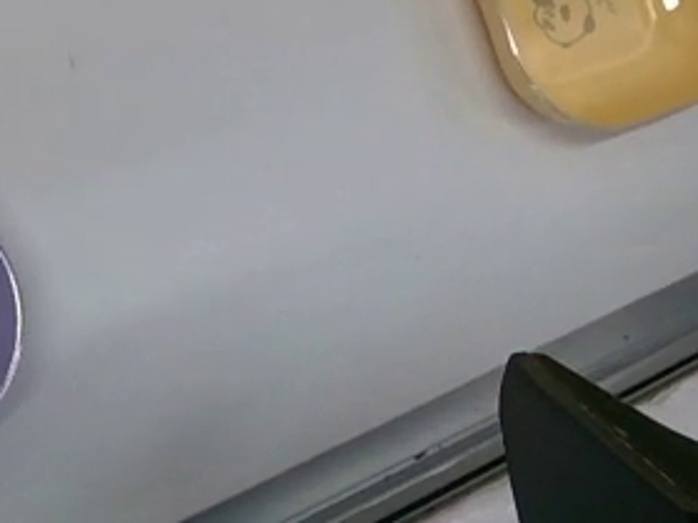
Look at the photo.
Input: Along the viewing direction, how far away is the point at (461, 449)?
Output: about 44.5cm
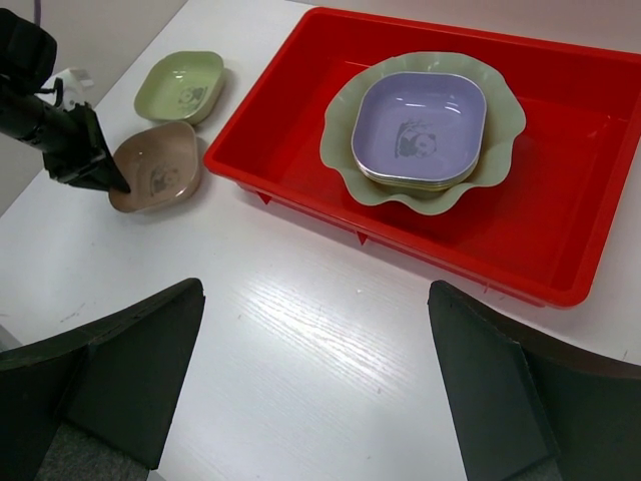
Input: Along the viewing direction, how far away is the point at (307, 386)?
Output: about 42.0cm
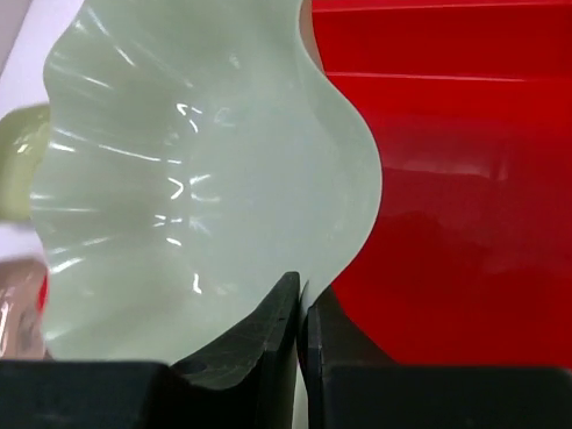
Input: Along the viewing direction, how far away is the point at (524, 279)?
Output: about 28.5cm
